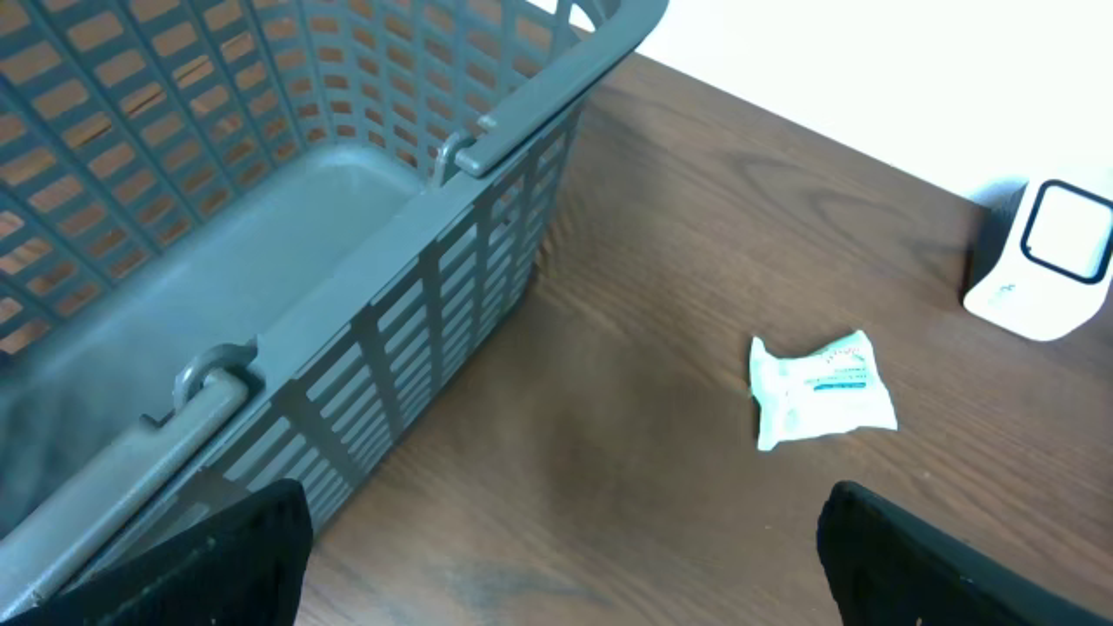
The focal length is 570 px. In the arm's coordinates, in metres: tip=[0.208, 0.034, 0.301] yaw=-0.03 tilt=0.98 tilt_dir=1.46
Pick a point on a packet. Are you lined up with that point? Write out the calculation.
Packet: at (821, 392)
Spot straight below the gripper: (493, 603)
Offset right in the image: about 0.240 m
Offset up in the image: about 0.148 m
Image right, in the arm's axes = (cos(yaw), sin(yaw)) = (cos(-0.03), sin(-0.03)) = (1.000, -0.030)
Image up, in the arm's axes = (-sin(yaw), cos(yaw)) = (0.030, 1.000)
Move = offset right * image right + offset up * image up = 0.240 * (1.000, -0.030) + 0.148 * (0.030, 1.000) = (0.244, 0.141) m
Target = tip + move = (0.208, 0.034) + (0.244, 0.141) = (0.452, 0.175) m
Length of the move = sqrt(0.244^2 + 0.141^2) = 0.282 m
Lined up (within 0.02 m)? 0.282 >= 0.02, so no
